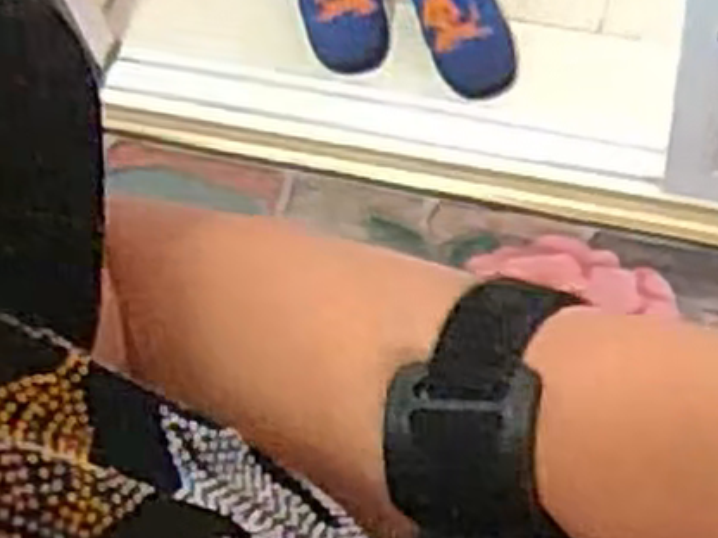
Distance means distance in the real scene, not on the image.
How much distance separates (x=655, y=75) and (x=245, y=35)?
1.724 feet

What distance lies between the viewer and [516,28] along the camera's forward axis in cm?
168.2

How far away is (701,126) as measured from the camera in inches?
58.16

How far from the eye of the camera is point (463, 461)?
290 millimetres

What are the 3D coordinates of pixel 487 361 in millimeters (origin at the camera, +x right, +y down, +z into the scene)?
(28, 20, 286)

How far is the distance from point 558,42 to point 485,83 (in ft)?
0.38

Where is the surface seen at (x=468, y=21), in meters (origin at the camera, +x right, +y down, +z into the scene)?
(0.136, -0.303, 1.633)

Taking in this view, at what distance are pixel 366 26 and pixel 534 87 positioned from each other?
0.22 m

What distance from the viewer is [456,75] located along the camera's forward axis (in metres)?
1.64

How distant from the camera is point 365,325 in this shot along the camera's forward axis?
30.6 centimetres

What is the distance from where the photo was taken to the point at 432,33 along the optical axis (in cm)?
162.5

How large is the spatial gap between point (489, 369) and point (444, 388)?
0.034ft

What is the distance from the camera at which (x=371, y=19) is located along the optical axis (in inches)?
65.73

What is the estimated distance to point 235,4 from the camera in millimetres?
1761

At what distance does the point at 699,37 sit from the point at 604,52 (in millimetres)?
287

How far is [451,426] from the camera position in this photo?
0.29 meters

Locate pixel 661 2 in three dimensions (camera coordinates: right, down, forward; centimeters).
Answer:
(40.4, -35.7, 174.5)
